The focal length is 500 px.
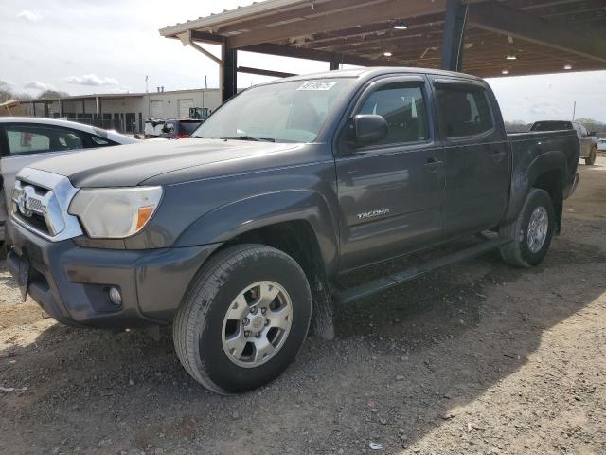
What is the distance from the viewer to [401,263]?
4.51 m

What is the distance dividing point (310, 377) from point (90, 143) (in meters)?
4.40

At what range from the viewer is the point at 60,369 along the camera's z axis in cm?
325

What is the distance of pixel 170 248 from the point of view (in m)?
2.51

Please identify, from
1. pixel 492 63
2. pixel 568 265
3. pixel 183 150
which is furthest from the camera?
pixel 492 63

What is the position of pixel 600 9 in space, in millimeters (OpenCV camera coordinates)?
(6223, -4561, 10398)

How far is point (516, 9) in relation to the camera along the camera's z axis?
975 centimetres

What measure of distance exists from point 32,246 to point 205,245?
0.98 m

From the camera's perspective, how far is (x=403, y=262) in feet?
14.9

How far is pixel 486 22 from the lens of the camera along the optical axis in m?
9.16

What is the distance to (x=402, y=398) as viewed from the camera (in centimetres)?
293

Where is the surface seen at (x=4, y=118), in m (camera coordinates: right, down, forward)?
(-3.41, -1.24, 5.67)

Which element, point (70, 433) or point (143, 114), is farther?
point (143, 114)

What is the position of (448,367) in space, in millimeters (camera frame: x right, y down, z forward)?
(966, 928, 3307)

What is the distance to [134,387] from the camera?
120 inches

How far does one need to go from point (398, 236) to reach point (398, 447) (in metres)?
1.54

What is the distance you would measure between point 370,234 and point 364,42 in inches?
452

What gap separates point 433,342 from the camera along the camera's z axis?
3.67 m

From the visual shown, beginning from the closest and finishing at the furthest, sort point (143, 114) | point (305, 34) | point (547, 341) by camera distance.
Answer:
point (547, 341), point (305, 34), point (143, 114)

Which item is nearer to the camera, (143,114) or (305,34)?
(305,34)

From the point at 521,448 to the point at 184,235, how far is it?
6.59 feet

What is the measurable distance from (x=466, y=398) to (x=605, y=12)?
11.3 metres

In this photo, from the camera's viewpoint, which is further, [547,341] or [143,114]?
[143,114]
